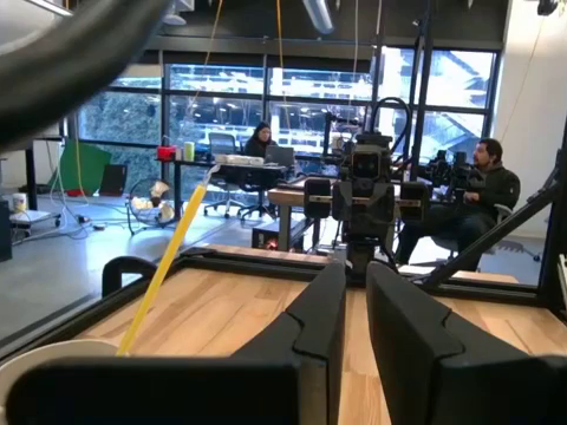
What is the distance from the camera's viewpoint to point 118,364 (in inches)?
1.44

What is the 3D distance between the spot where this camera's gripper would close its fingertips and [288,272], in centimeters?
69.1

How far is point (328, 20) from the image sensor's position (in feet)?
13.800

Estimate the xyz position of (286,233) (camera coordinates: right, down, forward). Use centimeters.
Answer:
(2.3, 12.0, 223.6)

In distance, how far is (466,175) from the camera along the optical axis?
2.514 metres

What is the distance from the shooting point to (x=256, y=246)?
9.340 ft

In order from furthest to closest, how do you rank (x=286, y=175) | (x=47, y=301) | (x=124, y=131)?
(x=124, y=131)
(x=286, y=175)
(x=47, y=301)

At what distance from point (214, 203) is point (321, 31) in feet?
7.733

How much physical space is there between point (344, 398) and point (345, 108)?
170.35 inches

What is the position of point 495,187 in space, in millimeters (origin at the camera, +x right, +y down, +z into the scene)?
(1520, -183, 2597)

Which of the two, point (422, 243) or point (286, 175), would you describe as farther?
point (286, 175)

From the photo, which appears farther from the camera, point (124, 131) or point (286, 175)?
point (124, 131)

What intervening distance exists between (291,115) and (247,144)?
0.780 metres

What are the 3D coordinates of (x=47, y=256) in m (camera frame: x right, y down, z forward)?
(-1.959, 0.372, 3.391)

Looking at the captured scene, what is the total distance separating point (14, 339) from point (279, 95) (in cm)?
348.9

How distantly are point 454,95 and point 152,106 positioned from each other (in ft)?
11.779

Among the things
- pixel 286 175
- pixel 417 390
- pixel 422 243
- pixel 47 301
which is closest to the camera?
pixel 417 390

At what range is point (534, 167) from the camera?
370.8 centimetres

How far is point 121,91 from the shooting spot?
491.0 cm

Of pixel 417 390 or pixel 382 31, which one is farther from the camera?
pixel 382 31

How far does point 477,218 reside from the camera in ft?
8.084

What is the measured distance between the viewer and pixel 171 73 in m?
4.810

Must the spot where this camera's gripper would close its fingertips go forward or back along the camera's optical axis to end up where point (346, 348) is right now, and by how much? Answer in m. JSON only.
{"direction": "forward", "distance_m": 0.416}

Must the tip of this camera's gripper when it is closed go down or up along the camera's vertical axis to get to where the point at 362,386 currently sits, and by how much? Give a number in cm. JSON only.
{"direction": "down", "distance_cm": 18.5}

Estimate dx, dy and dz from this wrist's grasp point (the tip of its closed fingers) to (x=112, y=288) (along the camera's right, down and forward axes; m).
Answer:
(-0.330, 0.119, 0.620)

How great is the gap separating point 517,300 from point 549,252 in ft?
0.361

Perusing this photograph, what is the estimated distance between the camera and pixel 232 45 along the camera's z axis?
15.228ft
